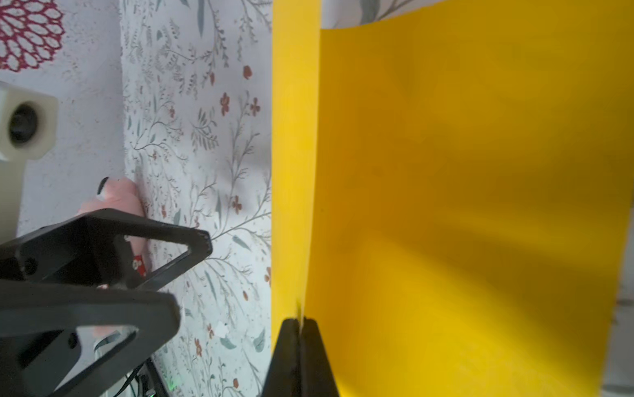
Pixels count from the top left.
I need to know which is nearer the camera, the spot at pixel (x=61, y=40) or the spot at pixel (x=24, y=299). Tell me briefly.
The spot at pixel (x=24, y=299) is nearer the lens.
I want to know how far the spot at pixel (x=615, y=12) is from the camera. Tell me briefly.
Somewhere near 74 mm.
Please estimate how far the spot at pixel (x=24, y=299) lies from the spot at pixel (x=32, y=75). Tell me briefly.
About 570 mm apart.
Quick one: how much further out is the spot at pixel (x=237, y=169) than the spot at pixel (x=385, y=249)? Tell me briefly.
Roughly 85 mm.
